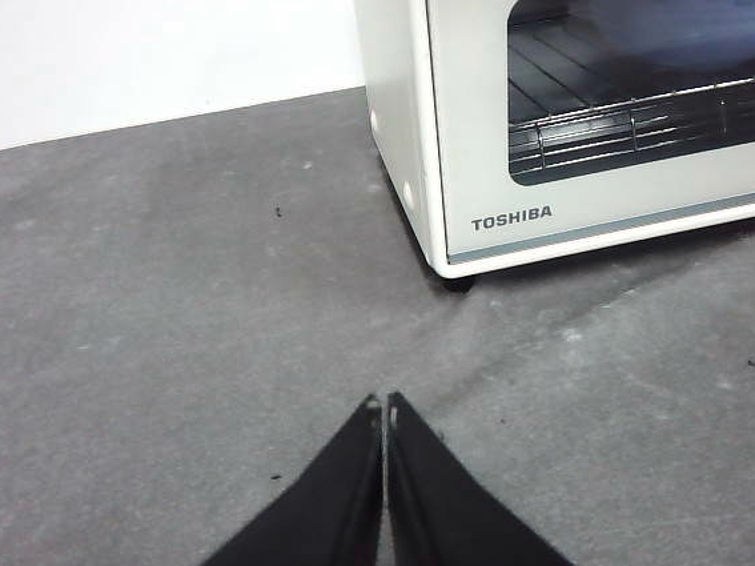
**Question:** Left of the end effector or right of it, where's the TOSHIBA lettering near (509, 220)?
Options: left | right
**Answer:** right

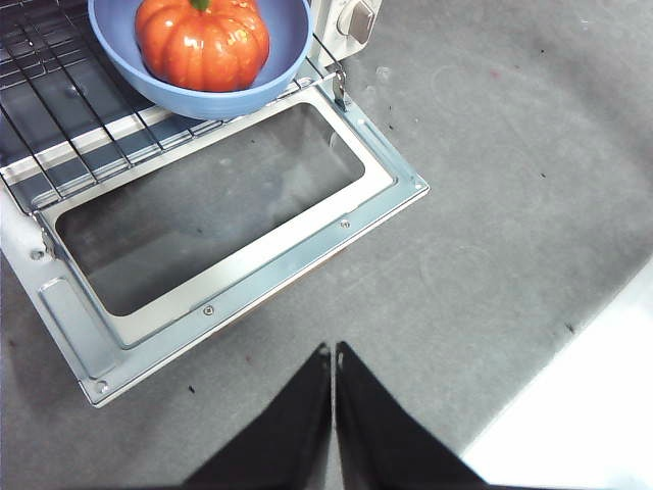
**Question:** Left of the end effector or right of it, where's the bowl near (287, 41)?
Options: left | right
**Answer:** left

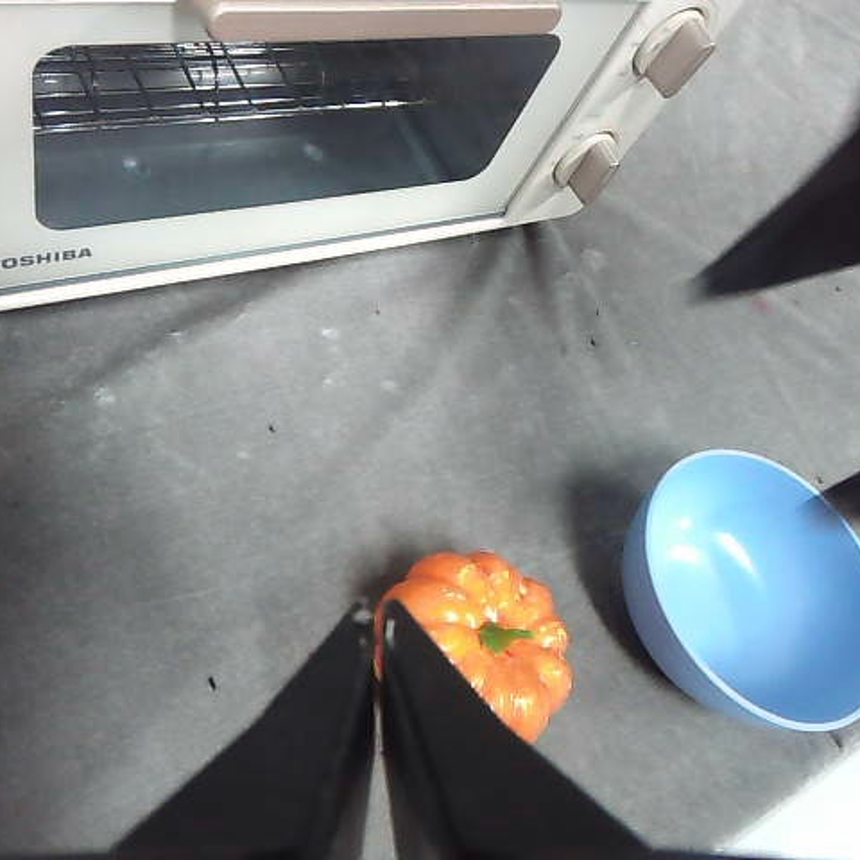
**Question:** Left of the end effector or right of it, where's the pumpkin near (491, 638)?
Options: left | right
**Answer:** right

